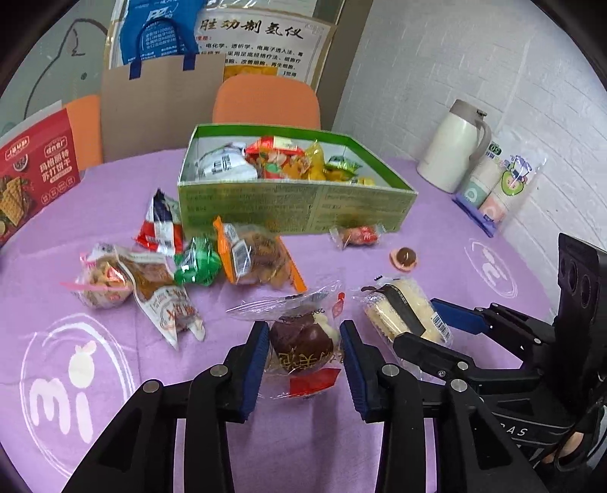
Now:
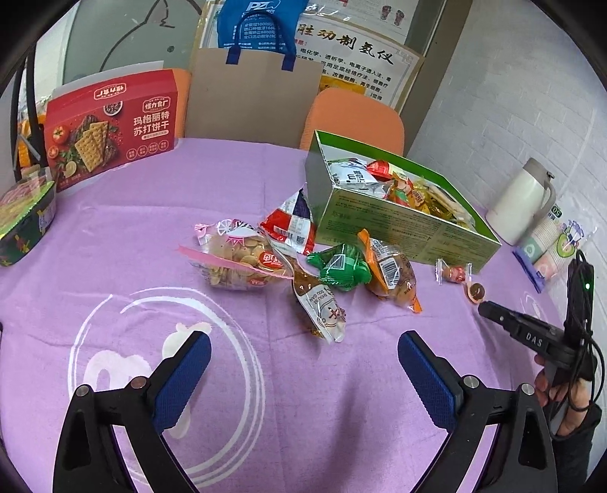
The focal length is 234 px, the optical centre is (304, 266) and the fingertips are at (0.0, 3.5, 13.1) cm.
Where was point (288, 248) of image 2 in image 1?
[153, 256]
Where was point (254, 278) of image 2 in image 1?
[111, 295]
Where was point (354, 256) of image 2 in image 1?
[207, 249]
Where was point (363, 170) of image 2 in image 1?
[234, 153]
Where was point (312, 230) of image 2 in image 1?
[177, 231]
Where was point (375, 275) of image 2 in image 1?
[225, 264]
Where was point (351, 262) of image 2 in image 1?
[203, 256]
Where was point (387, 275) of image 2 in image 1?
[237, 261]
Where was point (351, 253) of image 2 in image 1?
[203, 247]
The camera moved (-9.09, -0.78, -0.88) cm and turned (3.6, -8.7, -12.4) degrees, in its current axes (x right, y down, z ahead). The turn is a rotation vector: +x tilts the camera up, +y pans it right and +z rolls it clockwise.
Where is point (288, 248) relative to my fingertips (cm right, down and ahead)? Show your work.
In image 1: (153, 256)
Lens distortion: too large to triangulate
Depth by eye ≈ 21.8 cm
Right of the camera = (x − centre x) × depth ÷ focal length = (288 − 304) × 21.8 ÷ 234 = -1.5 cm
Down from the camera = (y − centre y) × depth ÷ focal length = (248 − 266) × 21.8 ÷ 234 = -1.7 cm
From the fingertips = (right, down, depth) − fingertips = (-1.5, -1.7, 21.8) − (0.0, 3.5, 13.1) = (-1.5, -5.2, 8.7) cm
Would closing now pinch that exact spot? no
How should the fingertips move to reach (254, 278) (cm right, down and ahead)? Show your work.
In image 1: (111, 295)
Lens distortion: too large to triangulate
Depth by eye ≈ 15.6 cm
Right of the camera = (x − centre x) × depth ÷ focal length = (254 − 304) × 15.6 ÷ 234 = -3.3 cm
Down from the camera = (y − centre y) × depth ÷ focal length = (278 − 266) × 15.6 ÷ 234 = 0.8 cm
From the fingertips = (right, down, depth) − fingertips = (-3.3, 0.8, 15.6) − (0.0, 3.5, 13.1) = (-3.3, -2.7, 2.5) cm
Would closing now pinch that exact spot? no
